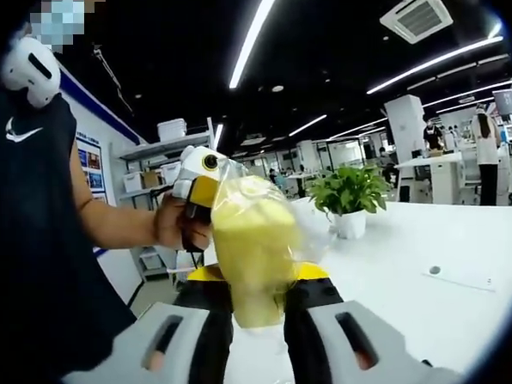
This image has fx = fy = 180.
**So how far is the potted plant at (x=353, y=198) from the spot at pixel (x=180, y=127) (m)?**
about 2.46m

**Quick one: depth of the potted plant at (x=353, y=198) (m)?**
about 0.64m

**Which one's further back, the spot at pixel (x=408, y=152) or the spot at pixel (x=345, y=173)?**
the spot at pixel (x=408, y=152)

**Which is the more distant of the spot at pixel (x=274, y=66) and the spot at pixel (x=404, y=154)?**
the spot at pixel (x=404, y=154)

